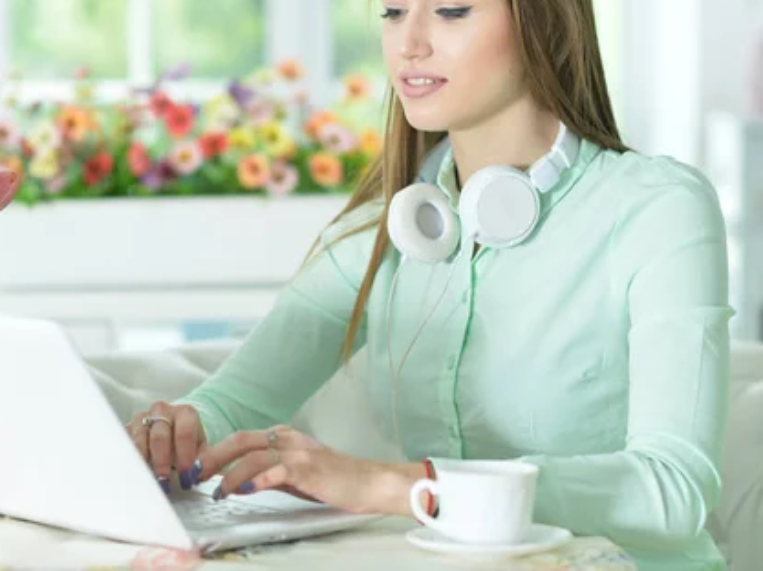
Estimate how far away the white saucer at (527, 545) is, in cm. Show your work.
Edge pixels: (408, 542), (573, 538)
Actual size ≈ 12.4 cm
Apparent size = √((573 - 408)² + (542 - 538)²) = 165 px
Focal length ≈ 2740 px
Distance from the camera = focal length · actual size / apparent size = 2740 · 12.4 / 165 = 205.9 cm
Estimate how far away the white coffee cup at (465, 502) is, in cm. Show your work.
Edge pixels: (409, 500), (534, 504)
Actual size ≈ 9.2 cm
Apparent size = √((534 - 409)² + (504 - 500)²) = 125 px
Distance from the camera = focal length · actual size / apparent size = 2740 · 9.2 / 125 = 201.7 cm
